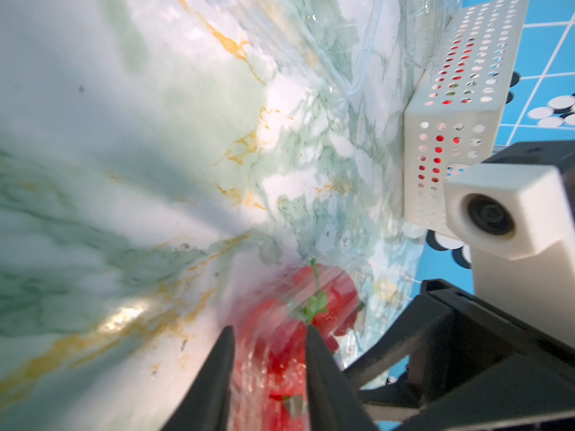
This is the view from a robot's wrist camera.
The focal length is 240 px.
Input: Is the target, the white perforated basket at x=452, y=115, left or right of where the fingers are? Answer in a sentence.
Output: To grasp the white perforated basket at x=452, y=115, the jaws have to slide right.
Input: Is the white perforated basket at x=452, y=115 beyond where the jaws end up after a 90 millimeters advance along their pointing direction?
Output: Yes.
